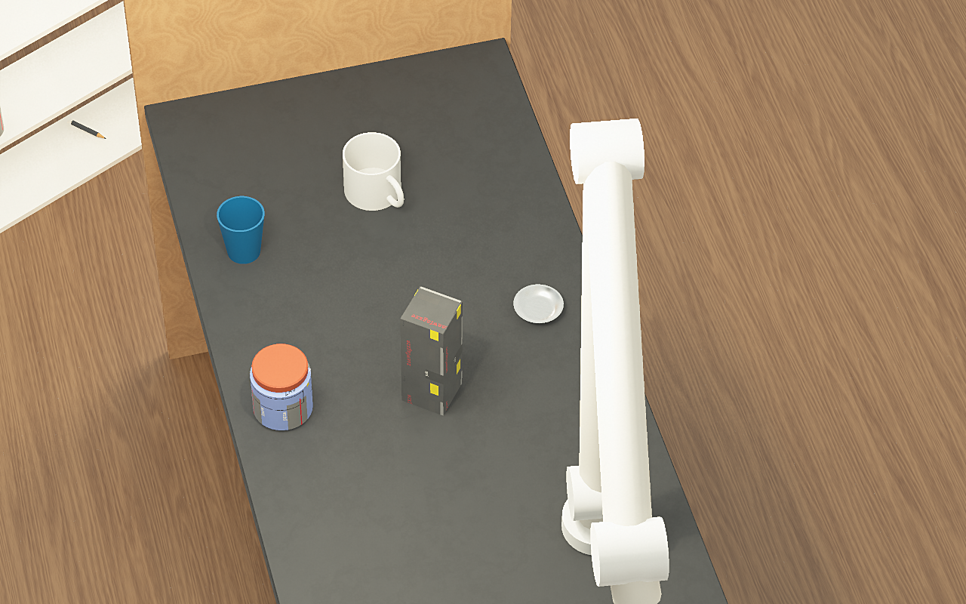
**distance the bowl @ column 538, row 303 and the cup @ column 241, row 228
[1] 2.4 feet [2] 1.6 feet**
[2]

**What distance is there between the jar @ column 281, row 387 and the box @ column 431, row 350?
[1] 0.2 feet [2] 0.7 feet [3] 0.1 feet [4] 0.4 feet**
[2]

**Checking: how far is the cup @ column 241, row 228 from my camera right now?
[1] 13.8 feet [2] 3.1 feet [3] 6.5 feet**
[1]

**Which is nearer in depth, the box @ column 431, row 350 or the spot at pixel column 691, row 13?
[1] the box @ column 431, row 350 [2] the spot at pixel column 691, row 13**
[1]

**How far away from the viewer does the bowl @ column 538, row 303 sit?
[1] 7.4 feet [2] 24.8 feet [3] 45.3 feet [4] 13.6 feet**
[4]

